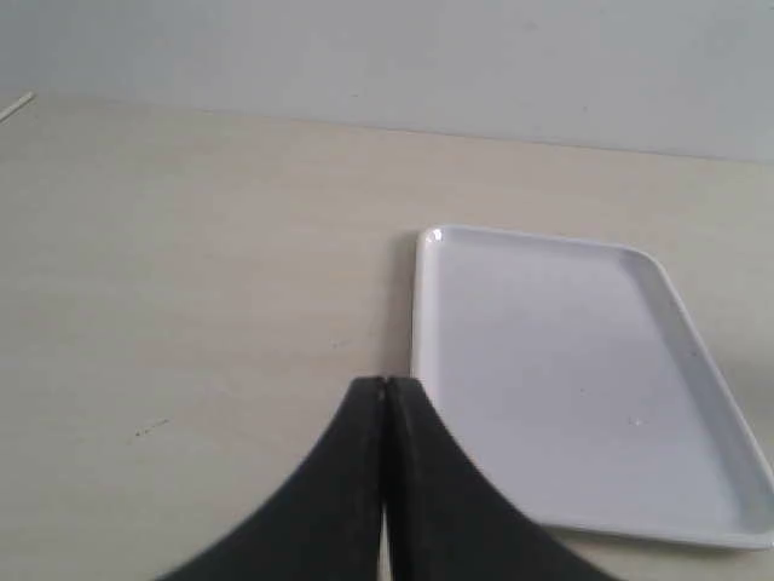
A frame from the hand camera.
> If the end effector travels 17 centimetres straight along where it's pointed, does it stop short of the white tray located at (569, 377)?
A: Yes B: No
A
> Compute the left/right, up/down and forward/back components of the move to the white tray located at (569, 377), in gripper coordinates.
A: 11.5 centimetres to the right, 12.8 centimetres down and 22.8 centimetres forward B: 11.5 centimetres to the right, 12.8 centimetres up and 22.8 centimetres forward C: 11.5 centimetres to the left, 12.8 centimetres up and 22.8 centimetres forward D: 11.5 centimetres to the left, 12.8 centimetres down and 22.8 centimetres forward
A
